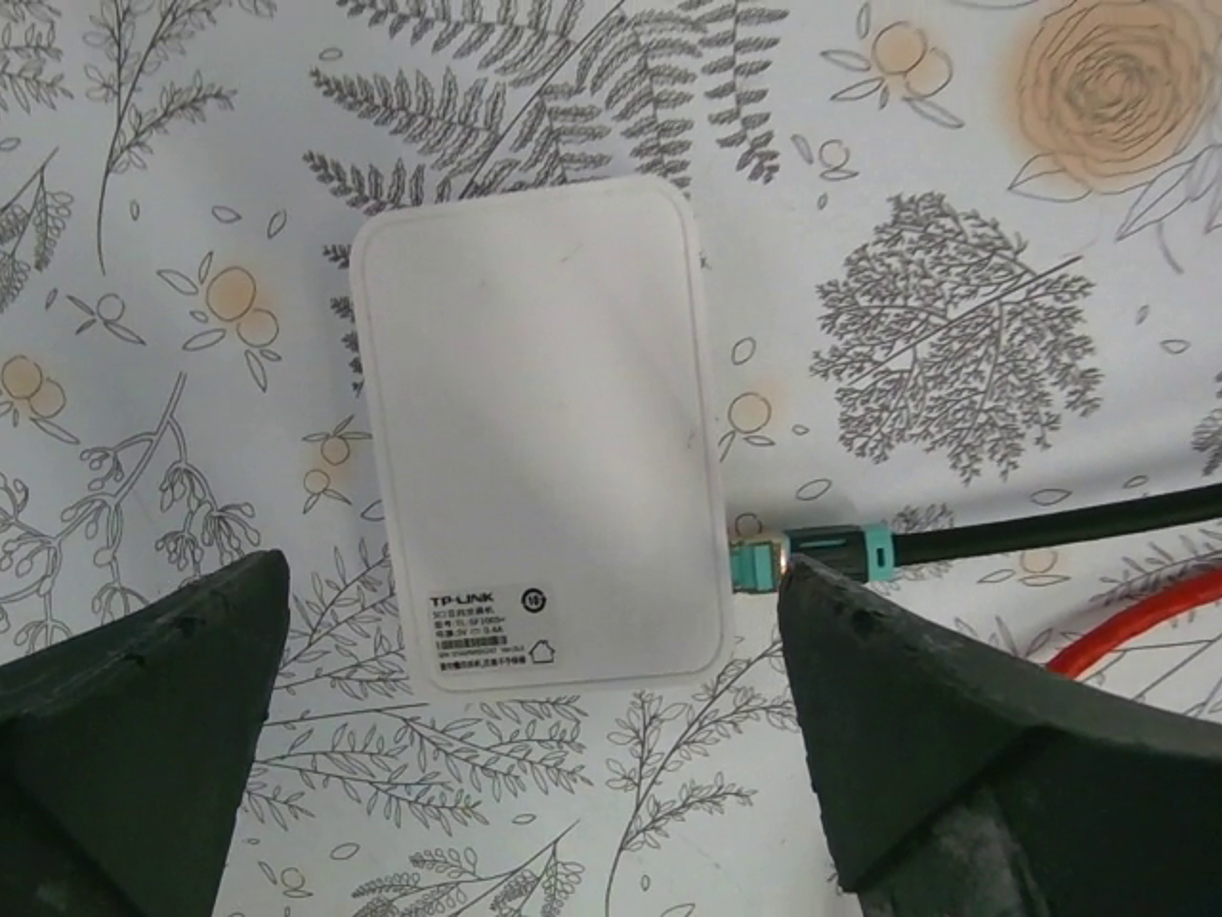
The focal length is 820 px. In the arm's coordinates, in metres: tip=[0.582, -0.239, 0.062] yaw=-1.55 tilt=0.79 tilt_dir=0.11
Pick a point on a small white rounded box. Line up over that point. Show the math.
Small white rounded box: pixel (537, 430)
Going straight down, the gripper lands at: (536, 549)
Gap right in the image ~ 0.001 m
Gap up in the image ~ 0.025 m
Image right, in the arm's axes = (cos(yaw), sin(yaw)) = (cos(-1.55), sin(-1.55)) = (0.021, -1.000)
Image up, in the arm's axes = (-sin(yaw), cos(yaw)) = (1.000, 0.021)
Move = gap right * image right + gap up * image up = 0.001 * (0.021, -1.000) + 0.025 * (1.000, 0.021) = (0.025, 0.000) m
New position = tip + move = (0.582, -0.239) + (0.025, 0.000) = (0.607, -0.239) m
Distance to move = sqrt(0.025**2 + 0.000**2) = 0.025 m
Already lined up (within 0.02 m)? 0.025 >= 0.02, so no
